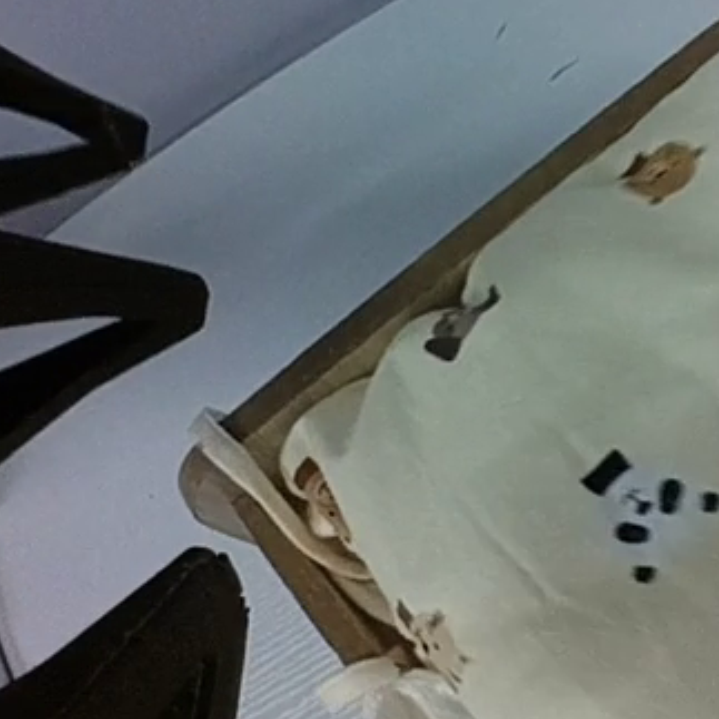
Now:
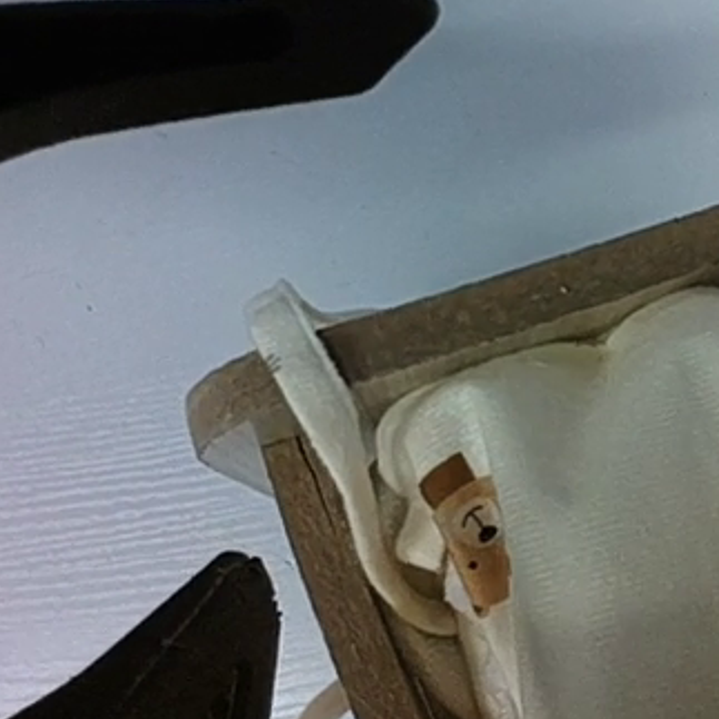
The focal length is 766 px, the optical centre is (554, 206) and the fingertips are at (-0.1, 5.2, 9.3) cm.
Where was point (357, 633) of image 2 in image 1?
[309, 586]
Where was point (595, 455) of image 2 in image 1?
[355, 427]
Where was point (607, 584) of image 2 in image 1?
[366, 488]
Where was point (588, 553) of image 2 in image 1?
[356, 476]
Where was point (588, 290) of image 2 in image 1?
[346, 344]
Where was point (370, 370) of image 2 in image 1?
[250, 431]
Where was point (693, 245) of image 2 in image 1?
[399, 295]
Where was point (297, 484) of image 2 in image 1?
[254, 515]
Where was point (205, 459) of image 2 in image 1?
[202, 520]
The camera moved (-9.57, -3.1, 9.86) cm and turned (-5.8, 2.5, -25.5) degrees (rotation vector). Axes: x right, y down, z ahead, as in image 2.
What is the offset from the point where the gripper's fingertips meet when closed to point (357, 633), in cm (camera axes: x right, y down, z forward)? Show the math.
In image 1: (309, 586)
Lens distortion: significant, but it mostly cancels in the depth
With the camera's turn undone = (309, 586) rotated by (5.8, -2.5, 25.5) degrees = (160, 358)
Shift in y = 358 − 633 = -275 px
Pixels from centre = 358 − 206 = 152 px
Depth = (focal length × move down − pixels from centre × move ahead) / shift = (766 × (-3.1) − 152 × 9.86) / (-275) = (-2374.6 − 1498.72) / (-275) = -3873.32 / (-275) = 14.1 cm
Right of the camera ≈ -4.2 cm
Down from the camera ≈ 9.0 cm
Offset = (right, down, depth) − fingertips = (-4.2, 9.0, 14.1) − (-0.1, 5.2, 9.3) = (-4.1, 3.8, 4.8) cm
Between the fingers? no
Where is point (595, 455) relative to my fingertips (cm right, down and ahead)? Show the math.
In image 1: (355, 427)
Lens distortion: too large to triangulate
Depth by eye ≈ 12.5 cm
Right of the camera = (x − centre x) × depth / focal length = (595 − 554) × 12.5 / 766 = 0.7 cm
Down from the camera = (y − centre y) × depth / focal length = (455 − 206) × 12.5 / 766 = 4.1 cm
Offset = (right, down, depth) − fingertips = (0.7, 4.1, 12.5) − (-0.1, 5.2, 9.3) = (0.8, -1.1, 3.2) cm
Between the fingers? no
